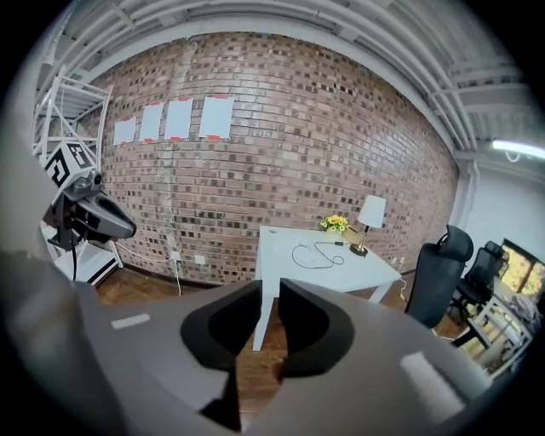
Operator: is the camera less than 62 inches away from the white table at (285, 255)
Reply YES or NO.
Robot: YES
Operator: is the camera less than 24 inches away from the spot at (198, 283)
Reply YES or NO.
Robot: NO
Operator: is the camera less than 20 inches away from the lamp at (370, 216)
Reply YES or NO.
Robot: NO
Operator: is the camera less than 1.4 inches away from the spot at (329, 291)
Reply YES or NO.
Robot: NO
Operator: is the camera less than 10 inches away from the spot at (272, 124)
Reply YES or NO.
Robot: NO
